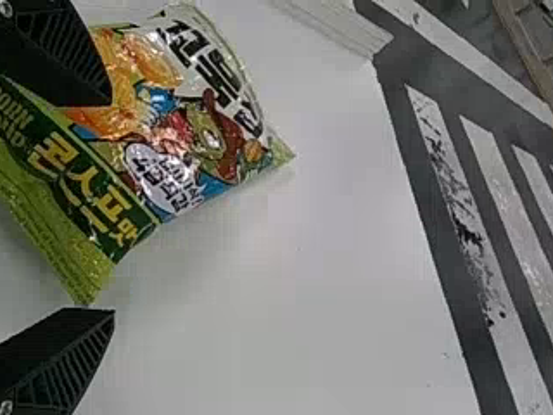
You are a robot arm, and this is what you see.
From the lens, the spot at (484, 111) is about 3575 mm away.
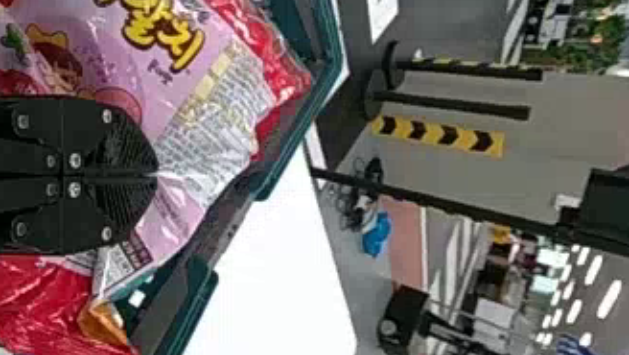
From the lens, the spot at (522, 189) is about 2503 mm away.
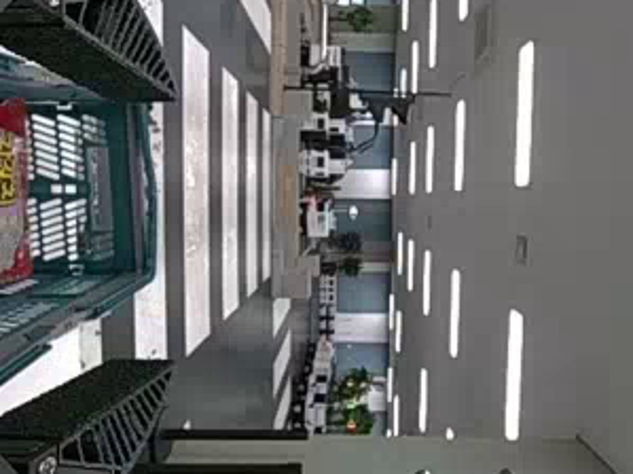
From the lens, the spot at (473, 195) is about 5714 mm away.
